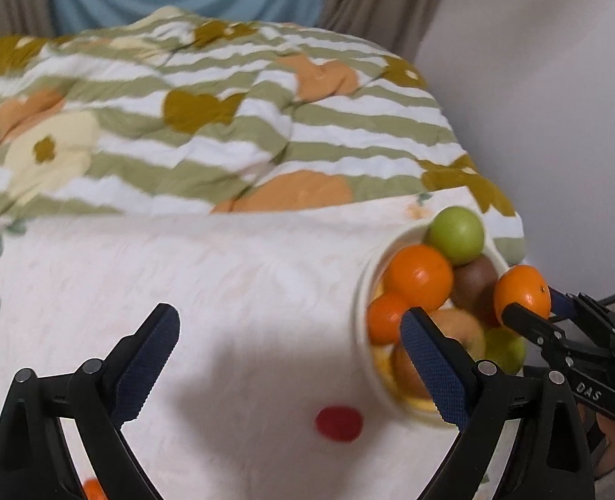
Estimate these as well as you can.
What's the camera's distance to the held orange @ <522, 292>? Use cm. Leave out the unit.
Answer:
16.7
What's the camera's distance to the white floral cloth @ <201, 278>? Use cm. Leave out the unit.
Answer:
21.9
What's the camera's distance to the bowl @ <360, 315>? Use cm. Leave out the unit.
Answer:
19.9
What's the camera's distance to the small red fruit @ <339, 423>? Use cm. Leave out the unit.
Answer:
17.4
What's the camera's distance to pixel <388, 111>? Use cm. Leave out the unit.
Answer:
66.8
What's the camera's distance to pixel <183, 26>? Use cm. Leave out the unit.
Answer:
65.1
